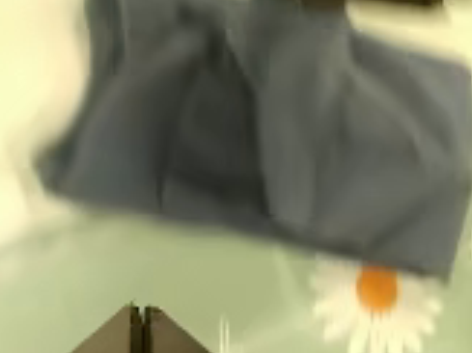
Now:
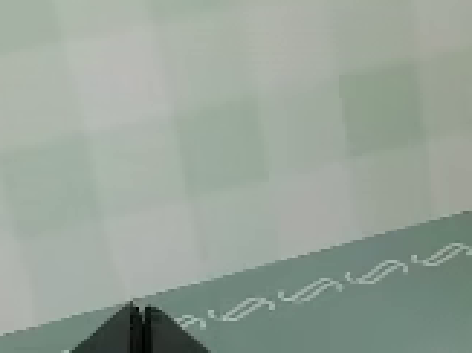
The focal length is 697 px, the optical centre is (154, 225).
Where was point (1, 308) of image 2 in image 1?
out of view
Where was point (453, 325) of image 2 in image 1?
[218, 250]
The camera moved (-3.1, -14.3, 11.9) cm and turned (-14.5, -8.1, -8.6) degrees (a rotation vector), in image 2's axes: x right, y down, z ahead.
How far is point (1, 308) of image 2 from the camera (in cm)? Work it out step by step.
Same point in image 1: out of view, so can't triangulate
Depth by eye ≈ 30.8 cm
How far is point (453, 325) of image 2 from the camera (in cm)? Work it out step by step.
Same point in image 1: (218, 250)
Lens distortion: small
With the camera's turn undone = (218, 250) rotated by (14.5, 8.1, 8.6) degrees = (331, 88)
Parallax in y = 88 - 325 = -237 px
Pixels from centre = 88 - 225 = -137 px
Depth = (focal length · move down - pixels from centre · move ahead) / parallax = (697 · (-14.3) - (-137) · 11.9) / (-237) = (-9967.1 - (-1630.3)) / (-237) = -8336.8 / (-237) = 35.2 cm
